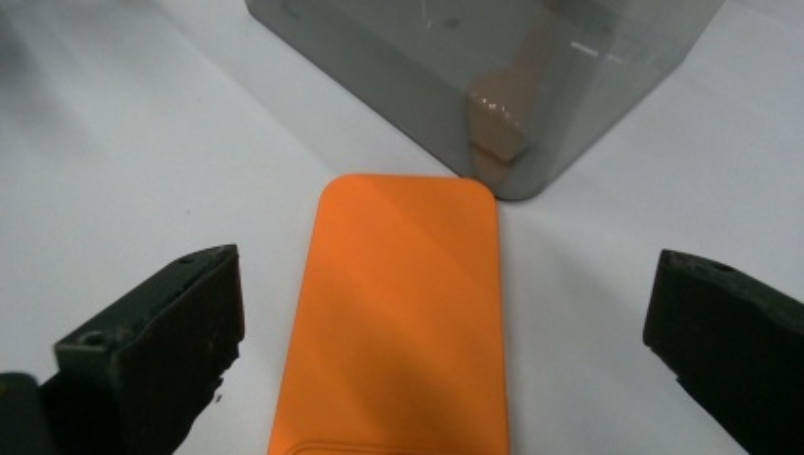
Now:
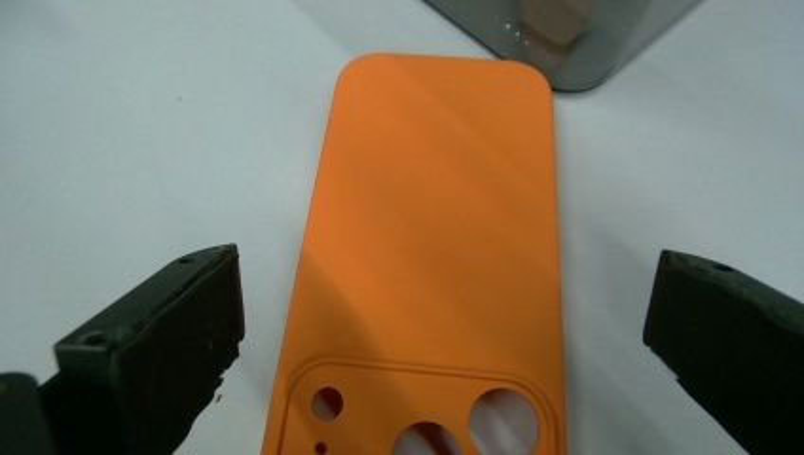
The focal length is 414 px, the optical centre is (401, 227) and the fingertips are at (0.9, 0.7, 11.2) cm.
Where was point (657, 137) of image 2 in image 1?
[586, 237]
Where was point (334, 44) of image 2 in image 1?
[320, 163]
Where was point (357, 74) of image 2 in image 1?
[338, 192]
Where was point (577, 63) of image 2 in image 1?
[518, 176]
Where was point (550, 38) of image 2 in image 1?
[496, 155]
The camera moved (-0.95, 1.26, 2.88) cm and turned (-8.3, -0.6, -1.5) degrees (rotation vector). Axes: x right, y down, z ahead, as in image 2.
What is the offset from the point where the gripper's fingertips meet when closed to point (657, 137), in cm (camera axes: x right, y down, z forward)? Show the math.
In image 1: (586, 237)
Lens distortion: small
Without the rotation = (586, 237) rotated by (8.3, 0.6, 1.5) degrees = (593, 182)
Parallax in x = 593 - 657 = -64 px
Pixels from centre = 593 - 401 = 192 px
Depth = (focal length * move right - pixels from centre * move ahead) / parallax = (414 * (-0.95) - 192 * 2.88) / (-64) = (-393.3 - 552.96) / (-64) = -946.26 / (-64) = 14.8 cm
Right of the camera = (x - centre x) * depth / focal length = (657 - 401) * 14.8 / 414 = 9.2 cm
Down from the camera = (y - centre y) * depth / focal length = (137 - 227) * 14.8 / 414 = -3.2 cm
From the fingertips = (right, down, depth) - fingertips = (9.2, -3.2, 14.8) - (0.9, 0.7, 11.2) = (8.3, -3.9, 3.6) cm
Between the fingers? no
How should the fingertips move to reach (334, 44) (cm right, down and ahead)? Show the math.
In image 1: (320, 163)
Lens distortion: small
Without the rotation = (320, 163) rotated by (8.3, 0.6, 1.5) degrees = (324, 98)
Parallax in y = 98 - 44 = 54 px
Pixels from centre = 98 - 227 = -129 px
Depth = (focal length * move down - pixels from centre * move ahead) / parallax = (414 * 1.26 - (-129) * 2.88) / 54 = (521.64 - (-371.52)) / 54 = 893.16 / 54 = 16.5 cm
Right of the camera = (x - centre x) * depth / focal length = (334 - 401) * 16.5 / 414 = -2.7 cm
Down from the camera = (y - centre y) * depth / focal length = (44 - 227) * 16.5 / 414 = -7.3 cm
From the fingertips = (right, down, depth) - fingertips = (-2.7, -7.3, 16.5) - (0.9, 0.7, 11.2) = (-3.6, -8.0, 5.3) cm
Between the fingers? no
